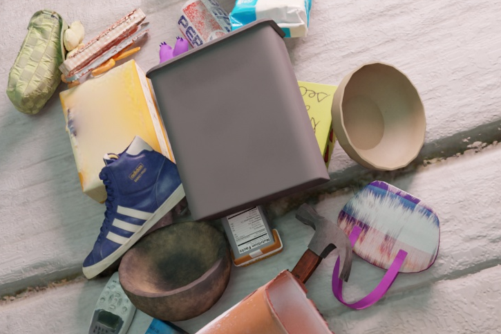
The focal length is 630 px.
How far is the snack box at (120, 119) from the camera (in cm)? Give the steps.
Endpoints: (65, 89), (102, 203)
Actual size: about 19.5 cm
Size in the image = sqrt((102 - 65)^2 + (203 - 89)^2) = 120 px
Distance = focal length * actual size / size in the image = 630 * 19.5 / 120 = 102.4 cm
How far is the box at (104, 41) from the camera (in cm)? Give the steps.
Endpoints: (61, 73), (146, 16)
Actual size: about 17.2 cm
Size in the image = sqrt((146 - 61)^2 + (73 - 16)^2) = 102 px
Distance = focal length * actual size / size in the image = 630 * 17.2 / 102 = 106.2 cm
